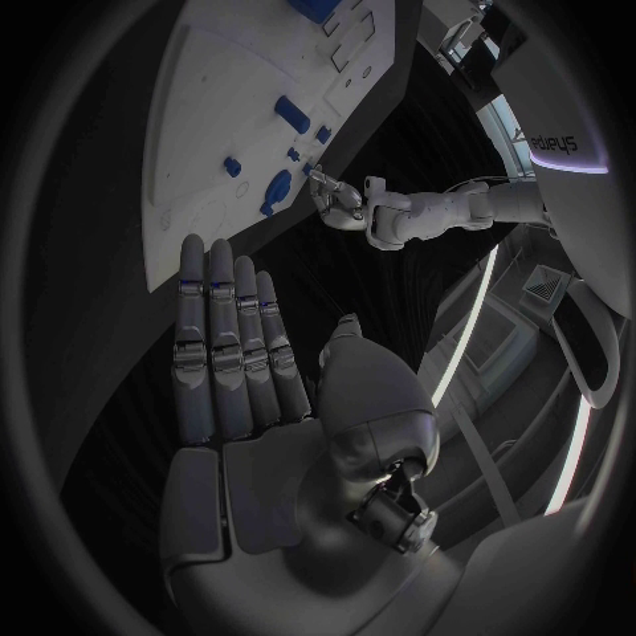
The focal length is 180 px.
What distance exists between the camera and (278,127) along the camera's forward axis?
160mm

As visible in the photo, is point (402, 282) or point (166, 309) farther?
point (402, 282)

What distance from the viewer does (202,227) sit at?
0.184m

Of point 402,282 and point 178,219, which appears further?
point 402,282

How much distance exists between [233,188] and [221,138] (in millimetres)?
87

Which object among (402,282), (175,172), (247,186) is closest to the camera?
(175,172)

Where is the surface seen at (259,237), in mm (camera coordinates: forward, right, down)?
(421, -137, -160)

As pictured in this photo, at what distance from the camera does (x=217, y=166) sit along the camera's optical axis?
128 mm

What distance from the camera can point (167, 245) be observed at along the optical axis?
14.6 centimetres

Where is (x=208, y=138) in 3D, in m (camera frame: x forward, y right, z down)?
(0.097, -0.081, -0.110)

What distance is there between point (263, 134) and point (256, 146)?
0.043 ft

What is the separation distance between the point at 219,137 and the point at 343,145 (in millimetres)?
475

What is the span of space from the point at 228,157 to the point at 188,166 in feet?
0.147

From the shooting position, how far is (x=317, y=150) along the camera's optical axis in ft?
1.010

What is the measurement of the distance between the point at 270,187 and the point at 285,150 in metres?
0.060

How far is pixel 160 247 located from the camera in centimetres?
13.7

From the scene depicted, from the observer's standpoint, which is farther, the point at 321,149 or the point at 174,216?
the point at 321,149

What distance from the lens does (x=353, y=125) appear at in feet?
1.190

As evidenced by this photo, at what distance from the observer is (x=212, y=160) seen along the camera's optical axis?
0.385ft

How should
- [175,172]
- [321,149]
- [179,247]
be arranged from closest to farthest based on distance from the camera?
1. [175,172]
2. [179,247]
3. [321,149]

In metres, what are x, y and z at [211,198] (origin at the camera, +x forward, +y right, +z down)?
(0.164, -0.115, -0.107)

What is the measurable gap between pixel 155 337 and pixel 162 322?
2.5cm

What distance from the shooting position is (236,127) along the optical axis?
11.2 cm
